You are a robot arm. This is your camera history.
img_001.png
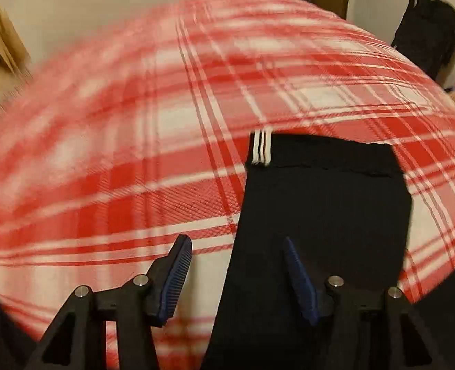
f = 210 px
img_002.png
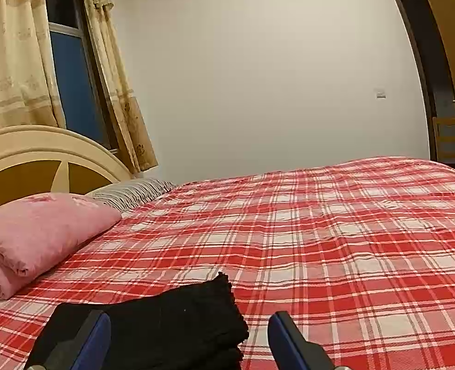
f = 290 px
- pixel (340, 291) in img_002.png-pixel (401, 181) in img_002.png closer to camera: pixel (340, 291) in img_002.png
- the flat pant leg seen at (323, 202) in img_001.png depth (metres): 0.124
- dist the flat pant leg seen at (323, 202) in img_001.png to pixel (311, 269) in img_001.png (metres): 0.058
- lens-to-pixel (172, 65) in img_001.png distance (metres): 0.242
